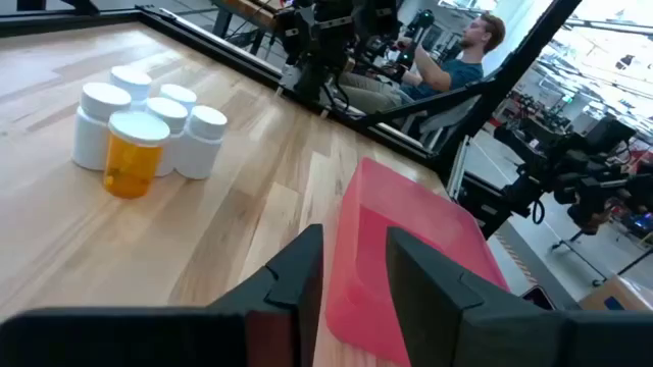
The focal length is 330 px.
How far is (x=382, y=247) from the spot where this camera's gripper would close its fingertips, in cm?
33.3

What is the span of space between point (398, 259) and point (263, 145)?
0.436 metres

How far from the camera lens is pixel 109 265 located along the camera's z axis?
0.242 meters

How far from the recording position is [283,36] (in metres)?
0.548

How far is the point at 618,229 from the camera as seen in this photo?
3.294 m

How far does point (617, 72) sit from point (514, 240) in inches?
91.99

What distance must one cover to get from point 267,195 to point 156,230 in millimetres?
144

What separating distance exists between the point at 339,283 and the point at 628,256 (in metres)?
4.033

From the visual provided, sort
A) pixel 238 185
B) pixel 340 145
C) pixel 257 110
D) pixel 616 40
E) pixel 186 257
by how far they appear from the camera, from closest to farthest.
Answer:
1. pixel 186 257
2. pixel 238 185
3. pixel 257 110
4. pixel 340 145
5. pixel 616 40

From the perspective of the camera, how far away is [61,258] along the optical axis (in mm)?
229

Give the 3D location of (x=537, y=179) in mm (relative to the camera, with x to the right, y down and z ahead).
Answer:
(534, -16, 841)

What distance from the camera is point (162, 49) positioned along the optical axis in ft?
2.009

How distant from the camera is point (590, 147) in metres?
0.694

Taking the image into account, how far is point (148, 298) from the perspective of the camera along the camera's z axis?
9.29 inches

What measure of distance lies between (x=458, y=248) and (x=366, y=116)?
1.332ft

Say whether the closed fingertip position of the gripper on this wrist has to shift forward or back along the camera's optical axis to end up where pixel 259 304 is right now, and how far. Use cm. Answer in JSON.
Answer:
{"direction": "back", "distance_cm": 5.0}

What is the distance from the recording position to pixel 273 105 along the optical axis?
655 mm

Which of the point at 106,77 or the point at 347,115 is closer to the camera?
the point at 106,77

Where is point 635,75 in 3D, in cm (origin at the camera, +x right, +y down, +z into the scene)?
(319.8, -115.4, 341.5)

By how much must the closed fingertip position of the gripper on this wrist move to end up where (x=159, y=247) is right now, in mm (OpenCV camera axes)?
(-151, 32, 165)

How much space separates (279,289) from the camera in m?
0.065

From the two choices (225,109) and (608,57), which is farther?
(608,57)

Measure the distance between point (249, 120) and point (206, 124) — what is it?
22.4cm

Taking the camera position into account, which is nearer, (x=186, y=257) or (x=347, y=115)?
(x=186, y=257)

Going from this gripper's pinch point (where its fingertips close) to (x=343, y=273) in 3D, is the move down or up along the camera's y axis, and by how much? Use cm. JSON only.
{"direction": "down", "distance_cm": 5.7}

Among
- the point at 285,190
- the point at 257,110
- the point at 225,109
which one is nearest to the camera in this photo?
the point at 285,190

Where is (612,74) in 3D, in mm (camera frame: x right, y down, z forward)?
(3079, -1210, 3543)
